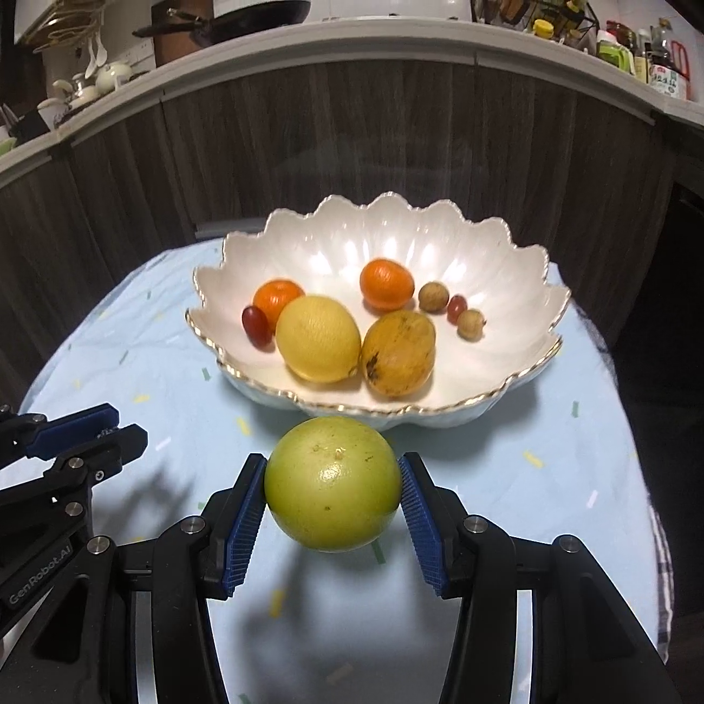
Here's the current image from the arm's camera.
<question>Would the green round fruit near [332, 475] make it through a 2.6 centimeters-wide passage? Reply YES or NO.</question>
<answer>NO</answer>
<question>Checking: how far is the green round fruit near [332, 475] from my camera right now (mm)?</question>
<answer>roughly 93 millimeters</answer>
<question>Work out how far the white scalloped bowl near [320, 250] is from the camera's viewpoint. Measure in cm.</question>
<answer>roughly 33.2 centimeters</answer>
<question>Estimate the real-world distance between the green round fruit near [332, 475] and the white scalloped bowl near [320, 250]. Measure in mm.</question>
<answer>roughly 287 millimeters</answer>
